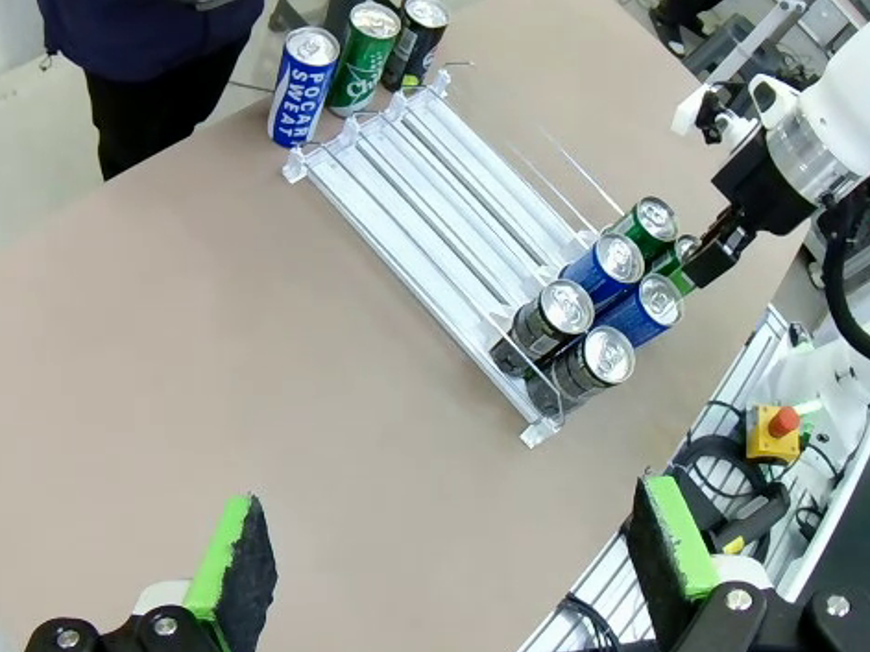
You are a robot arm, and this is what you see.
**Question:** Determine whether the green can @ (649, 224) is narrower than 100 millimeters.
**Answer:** Yes

